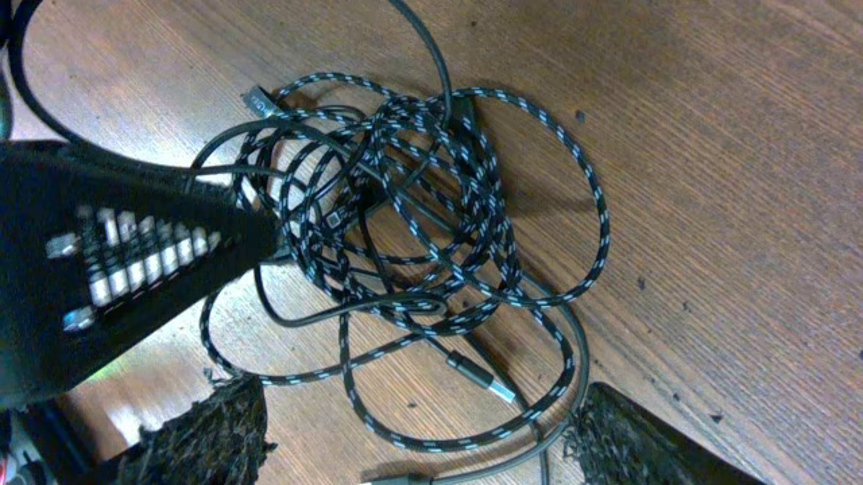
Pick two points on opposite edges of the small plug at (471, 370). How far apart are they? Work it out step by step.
Real size ≈ 3.7 cm
Opposite edges: (449, 355), (513, 399)
Apparent size = √((513 - 449)² + (399 - 355)²) = 78 px
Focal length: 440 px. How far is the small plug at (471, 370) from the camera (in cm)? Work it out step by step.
Distance = focal length · real size / apparent size = 440 · 3.7 / 78 = 20.9 cm
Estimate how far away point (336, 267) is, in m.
0.240
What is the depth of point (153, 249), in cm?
13.7
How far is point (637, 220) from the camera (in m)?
0.193
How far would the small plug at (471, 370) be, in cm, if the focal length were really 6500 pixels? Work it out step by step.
Distance = focal length · real size / apparent size = 6500 · 3.7 / 78 = 308.3 cm
